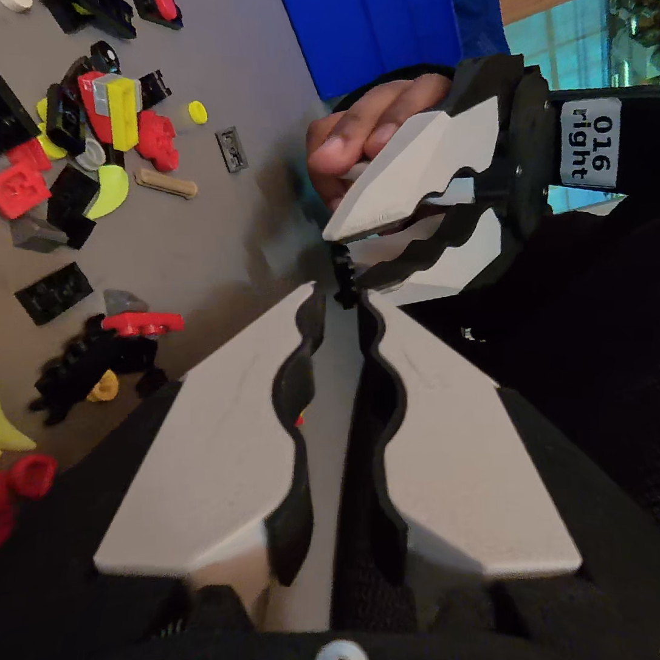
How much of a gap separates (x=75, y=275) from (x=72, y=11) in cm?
7.7

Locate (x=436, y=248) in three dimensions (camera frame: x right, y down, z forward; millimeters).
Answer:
(40, -30, 181)

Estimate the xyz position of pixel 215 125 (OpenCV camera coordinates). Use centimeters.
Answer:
(-4.5, -8.2, 20.1)

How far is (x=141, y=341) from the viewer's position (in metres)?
0.129

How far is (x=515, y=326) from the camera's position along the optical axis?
0.339 meters

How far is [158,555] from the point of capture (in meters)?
0.066

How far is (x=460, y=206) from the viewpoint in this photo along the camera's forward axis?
207 millimetres

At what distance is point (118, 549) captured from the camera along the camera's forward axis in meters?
0.067

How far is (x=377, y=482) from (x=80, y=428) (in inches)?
2.82

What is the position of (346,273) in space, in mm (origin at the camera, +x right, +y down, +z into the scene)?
(6, -17, 147)

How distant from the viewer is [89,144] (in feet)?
0.421

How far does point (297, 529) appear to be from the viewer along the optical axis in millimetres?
72

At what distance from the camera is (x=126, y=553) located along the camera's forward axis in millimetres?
66

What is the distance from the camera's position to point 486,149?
19.3 cm
